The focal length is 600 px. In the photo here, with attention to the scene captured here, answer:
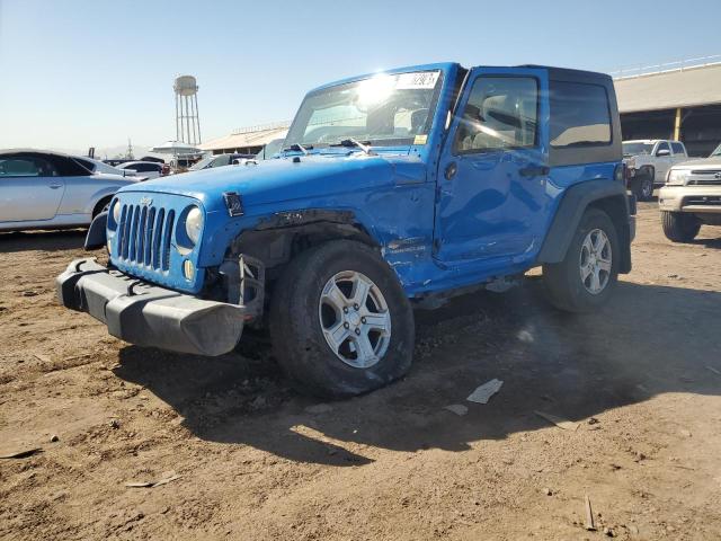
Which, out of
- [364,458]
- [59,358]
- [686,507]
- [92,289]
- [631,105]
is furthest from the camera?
[631,105]

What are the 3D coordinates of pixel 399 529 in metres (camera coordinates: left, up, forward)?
(-0.15, -0.99, 2.30)

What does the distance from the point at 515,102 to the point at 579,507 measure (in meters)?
3.21

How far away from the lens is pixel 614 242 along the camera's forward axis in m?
5.73

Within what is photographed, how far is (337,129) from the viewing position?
4.71m

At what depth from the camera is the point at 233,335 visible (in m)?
3.05

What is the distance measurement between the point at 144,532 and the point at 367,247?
79.3 inches

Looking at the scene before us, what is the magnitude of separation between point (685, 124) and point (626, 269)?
97.6 ft

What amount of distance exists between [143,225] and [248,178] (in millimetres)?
836

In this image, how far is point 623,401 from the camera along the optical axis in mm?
3547

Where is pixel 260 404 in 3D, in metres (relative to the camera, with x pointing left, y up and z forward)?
(0.58, -0.78, 3.48)

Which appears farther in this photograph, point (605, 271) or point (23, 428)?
point (605, 271)

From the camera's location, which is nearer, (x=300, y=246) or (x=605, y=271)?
(x=300, y=246)

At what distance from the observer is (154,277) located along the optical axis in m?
3.59

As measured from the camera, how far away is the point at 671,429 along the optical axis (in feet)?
10.4

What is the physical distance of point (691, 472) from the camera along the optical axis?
2727mm

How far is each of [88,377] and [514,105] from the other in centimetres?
367

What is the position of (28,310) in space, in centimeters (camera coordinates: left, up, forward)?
(319, -38, 575)

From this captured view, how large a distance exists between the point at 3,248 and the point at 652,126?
32.5 meters

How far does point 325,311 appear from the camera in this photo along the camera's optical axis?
3.69 m

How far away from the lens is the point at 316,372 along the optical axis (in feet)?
10.9

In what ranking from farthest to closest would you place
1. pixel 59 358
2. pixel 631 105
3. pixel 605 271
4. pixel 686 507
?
pixel 631 105 > pixel 605 271 > pixel 59 358 > pixel 686 507

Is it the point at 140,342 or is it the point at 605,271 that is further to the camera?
the point at 605,271
